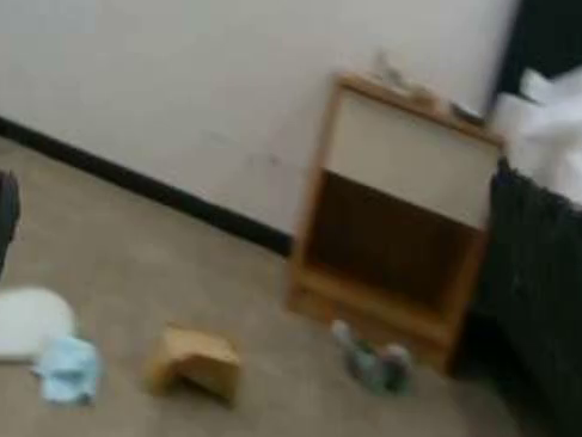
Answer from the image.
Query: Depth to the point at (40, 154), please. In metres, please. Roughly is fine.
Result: 1.67 metres
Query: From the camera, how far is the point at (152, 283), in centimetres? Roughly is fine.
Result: 126 centimetres
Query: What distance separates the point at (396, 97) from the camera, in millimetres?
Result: 1318 millimetres
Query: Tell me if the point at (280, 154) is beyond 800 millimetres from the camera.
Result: yes
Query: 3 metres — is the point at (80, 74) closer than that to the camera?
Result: yes
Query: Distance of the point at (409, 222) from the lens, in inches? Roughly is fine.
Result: 60 inches
